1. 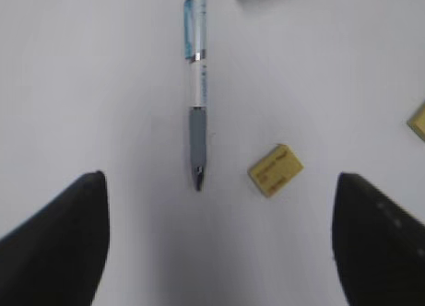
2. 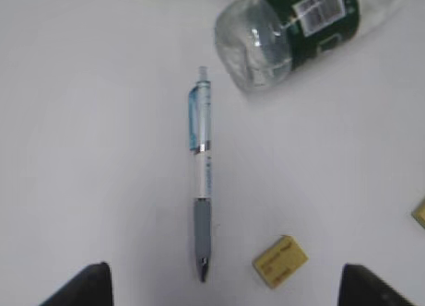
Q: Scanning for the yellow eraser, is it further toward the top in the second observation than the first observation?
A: No
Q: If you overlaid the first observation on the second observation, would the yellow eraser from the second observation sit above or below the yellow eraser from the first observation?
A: Below
